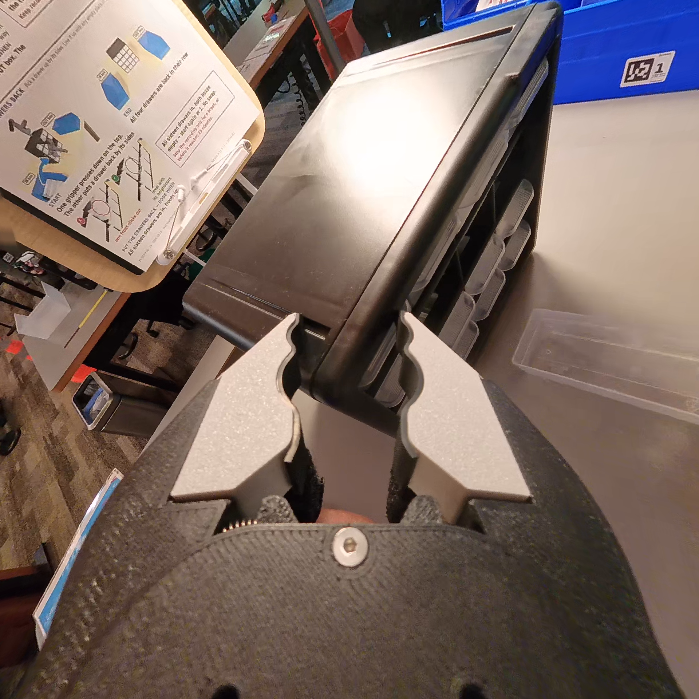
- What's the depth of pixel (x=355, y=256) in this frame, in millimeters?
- about 154 millimeters
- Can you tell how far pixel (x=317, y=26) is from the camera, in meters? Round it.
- about 0.53 meters
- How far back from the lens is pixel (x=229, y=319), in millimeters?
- about 183 millimeters
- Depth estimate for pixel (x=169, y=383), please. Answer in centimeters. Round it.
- about 188 centimeters
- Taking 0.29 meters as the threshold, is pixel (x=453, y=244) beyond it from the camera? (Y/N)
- N
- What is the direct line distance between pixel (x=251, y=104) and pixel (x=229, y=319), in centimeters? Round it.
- about 41 centimeters
